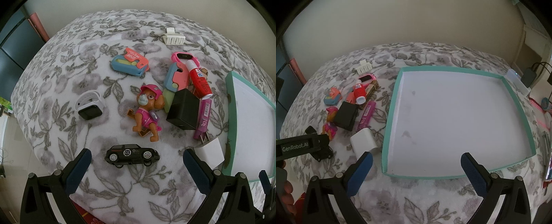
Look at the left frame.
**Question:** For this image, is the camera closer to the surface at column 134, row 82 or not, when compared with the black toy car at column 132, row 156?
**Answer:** No.

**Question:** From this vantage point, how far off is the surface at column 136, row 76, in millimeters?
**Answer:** 204

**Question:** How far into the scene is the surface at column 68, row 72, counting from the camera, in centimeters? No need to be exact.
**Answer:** 23

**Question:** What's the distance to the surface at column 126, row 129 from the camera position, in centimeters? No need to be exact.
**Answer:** 17

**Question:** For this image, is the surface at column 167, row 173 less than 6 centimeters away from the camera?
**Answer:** No.

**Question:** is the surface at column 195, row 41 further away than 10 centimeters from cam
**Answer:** Yes.

